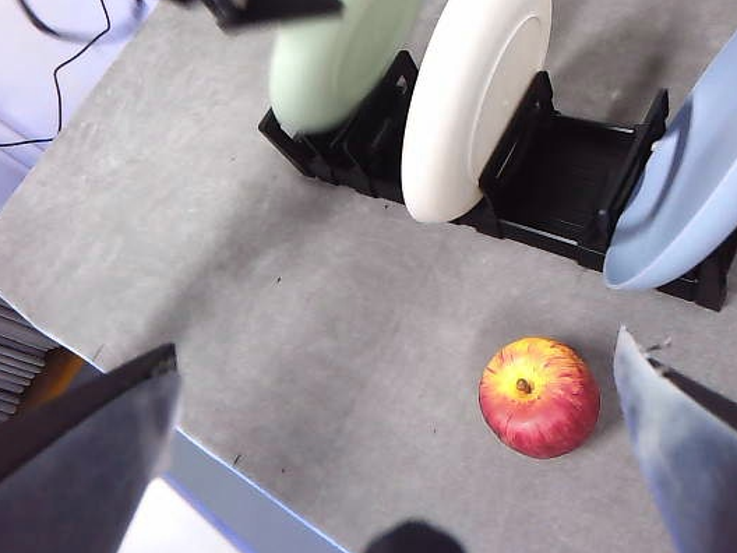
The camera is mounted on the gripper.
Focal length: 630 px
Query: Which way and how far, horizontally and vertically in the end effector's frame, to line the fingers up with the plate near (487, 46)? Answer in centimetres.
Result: Right 4.9 cm; up 4.5 cm.
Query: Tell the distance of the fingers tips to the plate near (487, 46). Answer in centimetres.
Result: 27.5 cm.
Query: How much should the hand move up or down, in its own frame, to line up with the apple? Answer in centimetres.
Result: Down 15.1 cm.
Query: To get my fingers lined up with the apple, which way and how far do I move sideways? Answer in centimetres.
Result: Right 8.1 cm.
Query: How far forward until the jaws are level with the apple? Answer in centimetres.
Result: 19.6 cm.
